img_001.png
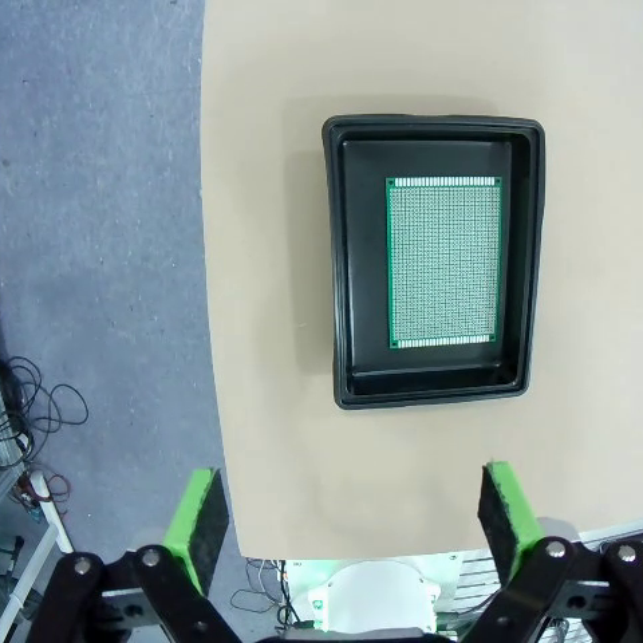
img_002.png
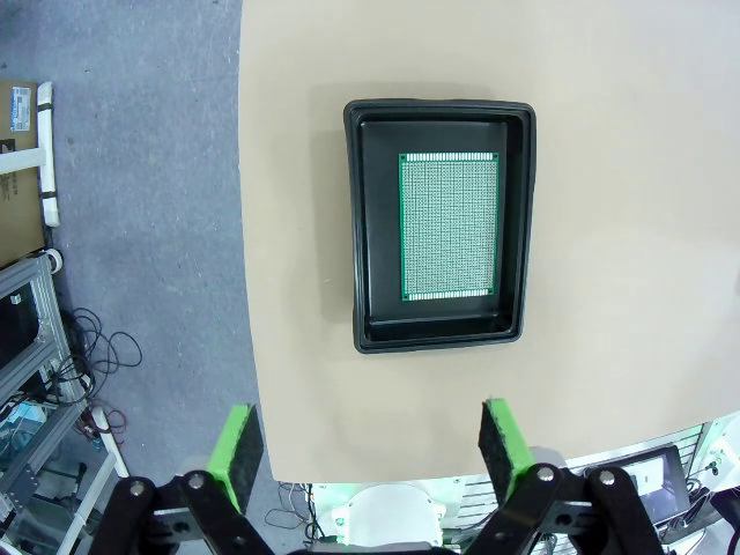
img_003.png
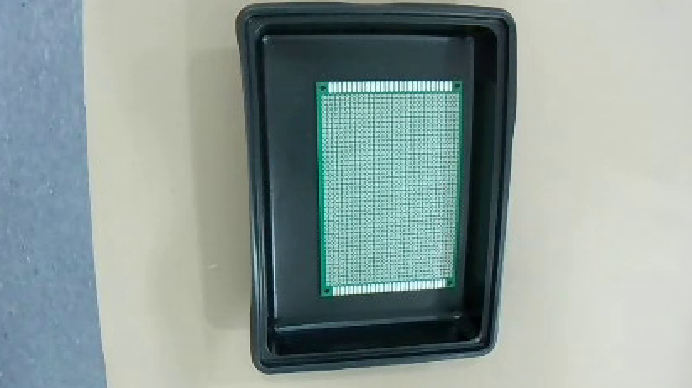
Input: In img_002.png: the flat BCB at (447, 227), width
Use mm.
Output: I'd say 81mm.
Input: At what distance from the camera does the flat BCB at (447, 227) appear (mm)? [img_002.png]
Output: I'd say 325mm.
